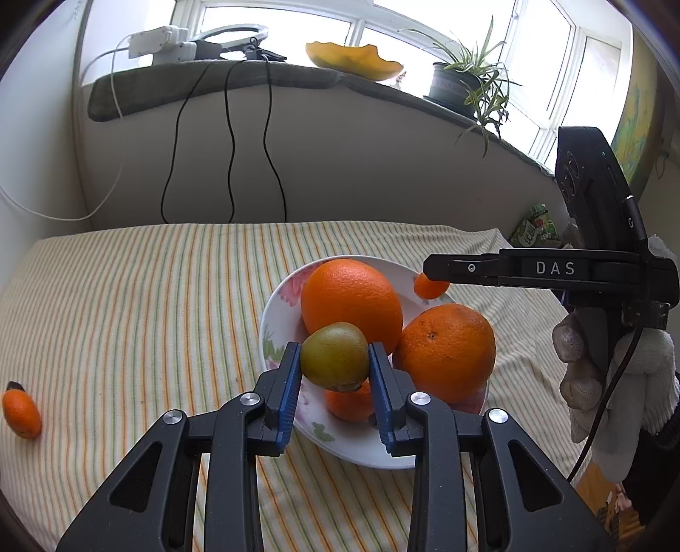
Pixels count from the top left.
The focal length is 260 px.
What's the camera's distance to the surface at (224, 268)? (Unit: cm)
Maybe 23.3cm.

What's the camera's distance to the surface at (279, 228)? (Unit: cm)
Maybe 29.6cm.

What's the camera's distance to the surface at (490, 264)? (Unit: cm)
Maybe 12.9cm.

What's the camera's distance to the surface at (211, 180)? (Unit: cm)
Maybe 37.2cm.

